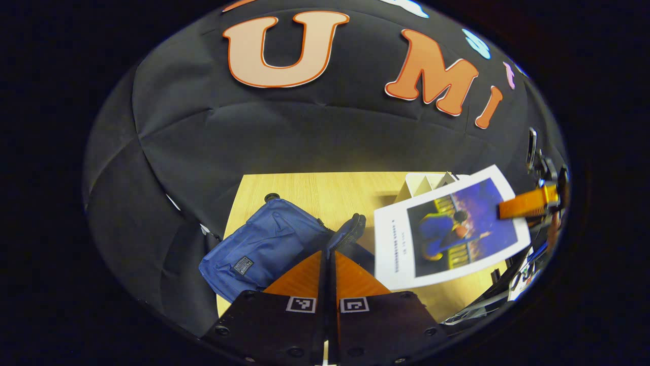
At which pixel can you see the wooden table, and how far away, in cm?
(314,188), 61 centimetres
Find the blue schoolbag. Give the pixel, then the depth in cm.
(264,244), 33 centimetres
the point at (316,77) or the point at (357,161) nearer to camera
The point at (316,77).
